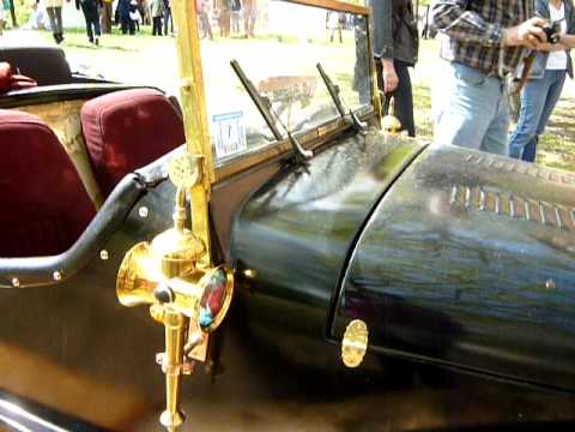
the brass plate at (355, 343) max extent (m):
0.11
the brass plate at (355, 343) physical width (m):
0.06
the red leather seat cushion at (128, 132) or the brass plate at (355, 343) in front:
brass plate
